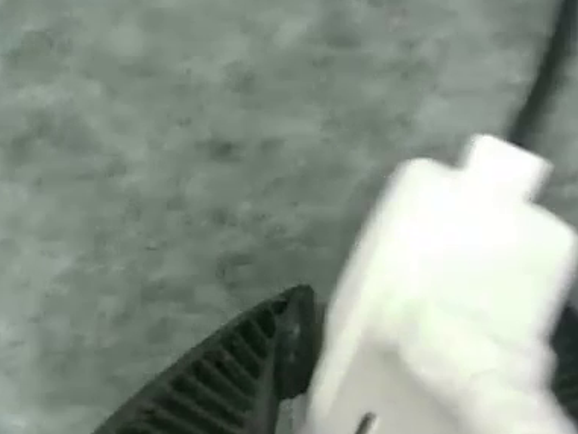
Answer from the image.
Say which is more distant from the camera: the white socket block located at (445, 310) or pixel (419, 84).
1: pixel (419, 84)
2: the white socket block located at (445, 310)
1
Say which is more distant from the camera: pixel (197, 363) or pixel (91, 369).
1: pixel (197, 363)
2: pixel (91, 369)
2
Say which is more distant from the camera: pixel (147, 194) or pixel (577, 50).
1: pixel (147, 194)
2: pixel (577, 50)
1
